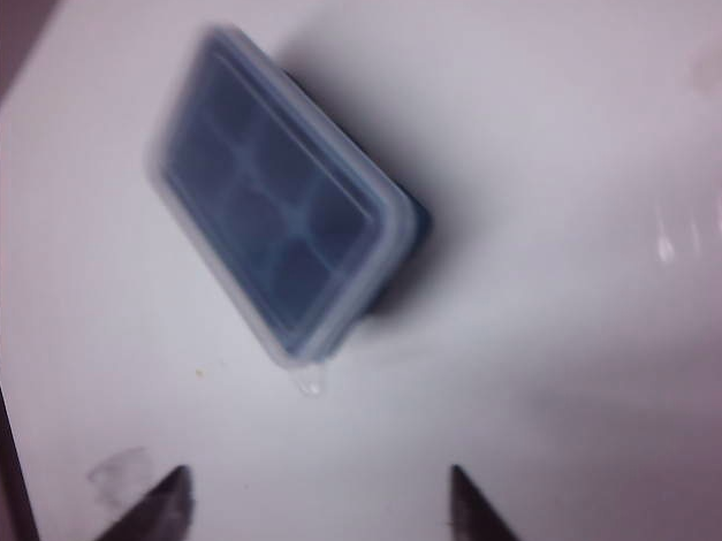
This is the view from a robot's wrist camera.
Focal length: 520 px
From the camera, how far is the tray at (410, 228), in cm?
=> Roughly 14.2 cm
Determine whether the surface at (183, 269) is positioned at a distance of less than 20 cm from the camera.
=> No
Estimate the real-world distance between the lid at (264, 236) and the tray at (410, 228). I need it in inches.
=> Roughly 2.2 in
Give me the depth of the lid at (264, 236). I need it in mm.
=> Roughly 173 mm
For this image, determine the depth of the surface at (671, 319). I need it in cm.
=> Roughly 12.3 cm
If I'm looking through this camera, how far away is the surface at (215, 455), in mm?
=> Roughly 269 mm
